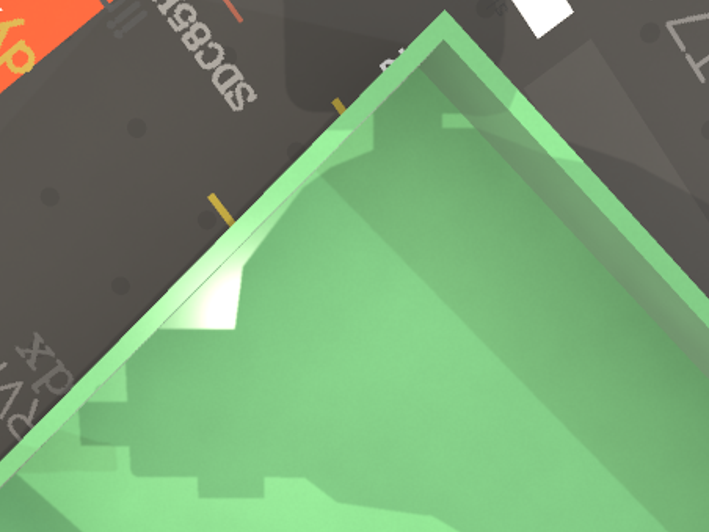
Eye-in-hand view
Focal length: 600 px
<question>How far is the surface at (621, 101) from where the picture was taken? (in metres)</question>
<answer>~0.15 metres</answer>
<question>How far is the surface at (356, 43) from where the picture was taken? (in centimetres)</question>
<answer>~14 centimetres</answer>
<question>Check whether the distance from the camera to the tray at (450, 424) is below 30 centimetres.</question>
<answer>Yes</answer>
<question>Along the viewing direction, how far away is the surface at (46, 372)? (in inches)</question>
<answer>~6 inches</answer>
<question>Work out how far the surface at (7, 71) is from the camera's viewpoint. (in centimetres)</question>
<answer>~13 centimetres</answer>
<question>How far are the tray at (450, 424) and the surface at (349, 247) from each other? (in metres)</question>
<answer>~0.05 metres</answer>
